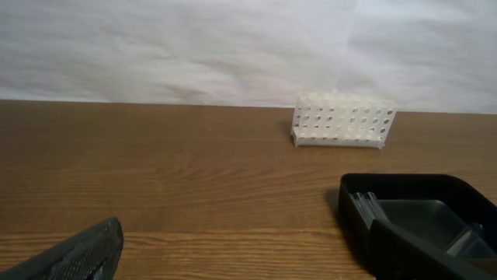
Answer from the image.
end effector to the tray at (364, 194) axial: 22 centimetres
the rack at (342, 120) side relative to gripper (left/right): right
forward reach from the jaw tips to the rack: 37 centimetres
the tray L-R distance from jaws: right by 17 centimetres
